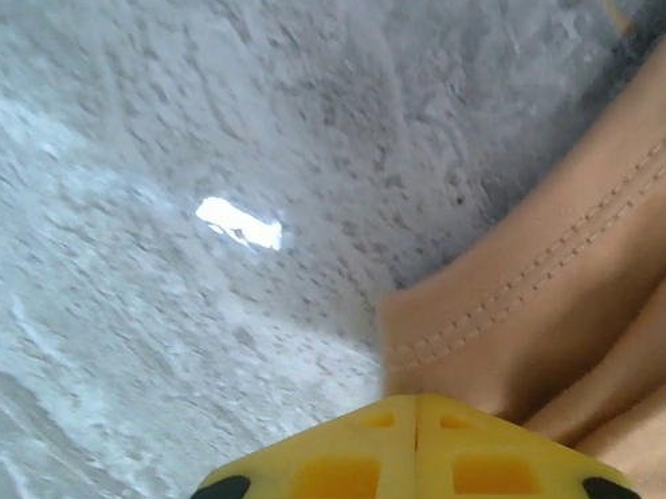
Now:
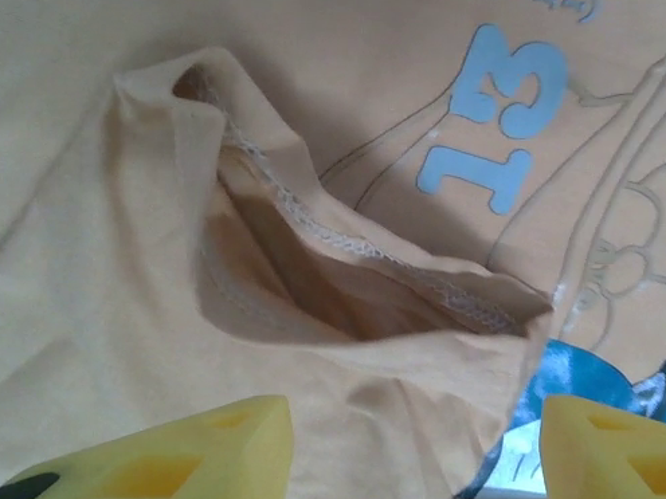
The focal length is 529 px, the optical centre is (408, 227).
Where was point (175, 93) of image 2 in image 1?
moved
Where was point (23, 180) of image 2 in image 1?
out of view
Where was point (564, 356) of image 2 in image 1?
out of view
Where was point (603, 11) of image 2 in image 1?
out of view
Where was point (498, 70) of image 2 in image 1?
out of view
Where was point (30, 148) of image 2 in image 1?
out of view
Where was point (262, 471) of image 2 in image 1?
on the gripper
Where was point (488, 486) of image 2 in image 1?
out of view
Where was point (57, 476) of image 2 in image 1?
on the gripper
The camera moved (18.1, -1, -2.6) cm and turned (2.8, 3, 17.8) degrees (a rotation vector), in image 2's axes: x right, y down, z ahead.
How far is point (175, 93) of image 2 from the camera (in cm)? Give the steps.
In image 1: it moved, so can't triangulate
Estimated depth ≈ 11.5 cm
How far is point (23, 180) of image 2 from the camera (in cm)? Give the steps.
In image 1: out of view, so can't triangulate
Estimated depth ≈ 12.1 cm
